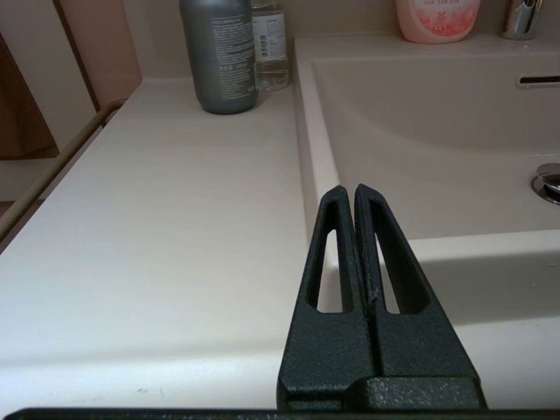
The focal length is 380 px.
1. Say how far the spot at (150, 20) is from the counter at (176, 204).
I get 12.9 in.
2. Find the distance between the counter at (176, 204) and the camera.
13.3 in from the camera.
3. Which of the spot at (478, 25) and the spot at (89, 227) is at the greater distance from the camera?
The farther one is the spot at (478, 25).
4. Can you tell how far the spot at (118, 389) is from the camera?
I'd estimate 8.2 in.
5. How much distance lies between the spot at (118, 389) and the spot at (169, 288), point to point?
About 2.8 in apart.
